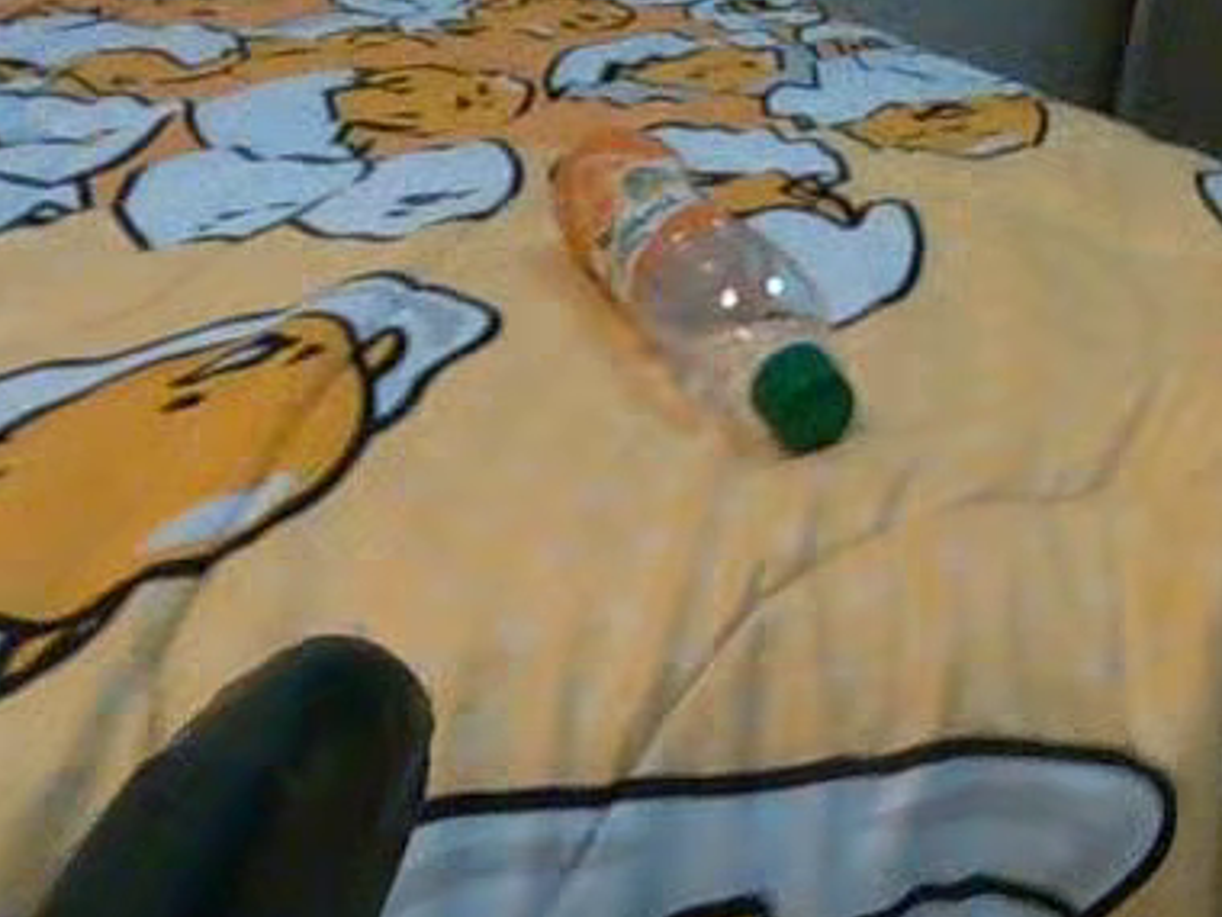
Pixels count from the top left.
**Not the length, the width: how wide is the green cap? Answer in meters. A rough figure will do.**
Something like 0.03 m.

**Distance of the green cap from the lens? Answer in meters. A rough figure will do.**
Around 0.39 m.

